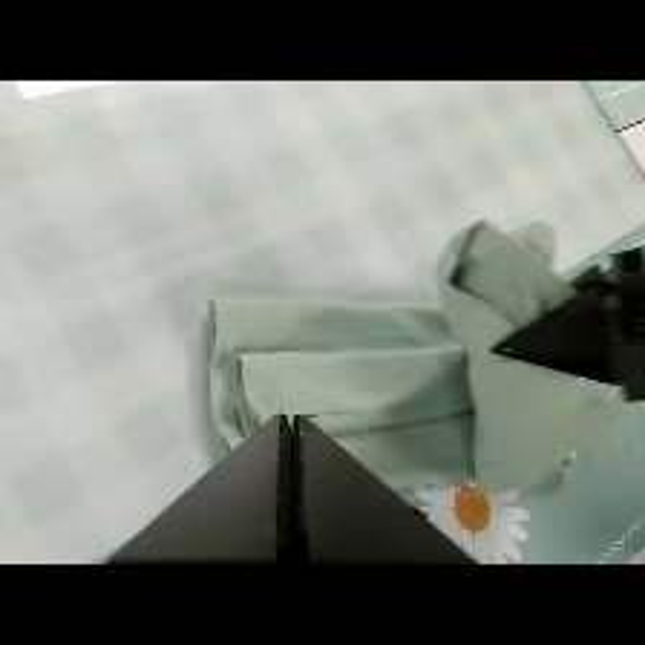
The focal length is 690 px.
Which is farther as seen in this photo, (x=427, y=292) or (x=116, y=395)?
(x=427, y=292)

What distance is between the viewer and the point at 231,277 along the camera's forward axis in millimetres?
570

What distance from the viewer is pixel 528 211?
749mm

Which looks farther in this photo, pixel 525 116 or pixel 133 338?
pixel 525 116

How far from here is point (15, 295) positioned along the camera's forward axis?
493mm

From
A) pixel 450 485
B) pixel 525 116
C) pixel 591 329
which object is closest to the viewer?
pixel 591 329

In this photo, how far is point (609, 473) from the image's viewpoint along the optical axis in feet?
2.229

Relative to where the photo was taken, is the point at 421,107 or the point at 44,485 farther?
the point at 421,107

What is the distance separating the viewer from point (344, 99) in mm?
687

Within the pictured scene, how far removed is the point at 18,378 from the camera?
18.75 inches

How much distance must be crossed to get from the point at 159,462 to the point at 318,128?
352 millimetres

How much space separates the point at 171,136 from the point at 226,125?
0.055m

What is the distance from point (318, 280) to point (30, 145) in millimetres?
255

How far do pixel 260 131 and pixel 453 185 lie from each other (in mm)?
214

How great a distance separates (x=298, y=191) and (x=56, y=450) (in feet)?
1.009

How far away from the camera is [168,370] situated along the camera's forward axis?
0.523 meters

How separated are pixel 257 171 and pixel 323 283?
0.382 feet

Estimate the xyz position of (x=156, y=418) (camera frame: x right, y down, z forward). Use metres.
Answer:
(-0.106, 0.063, 0.508)

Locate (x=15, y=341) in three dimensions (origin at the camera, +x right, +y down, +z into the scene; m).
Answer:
(-0.199, 0.005, 0.483)

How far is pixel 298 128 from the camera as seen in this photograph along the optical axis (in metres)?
0.650

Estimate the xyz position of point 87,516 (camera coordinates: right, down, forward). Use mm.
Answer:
(-144, 124, 468)

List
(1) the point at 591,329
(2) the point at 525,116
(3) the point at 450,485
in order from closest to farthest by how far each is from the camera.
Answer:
(1) the point at 591,329 → (3) the point at 450,485 → (2) the point at 525,116

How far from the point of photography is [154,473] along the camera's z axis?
0.495 metres
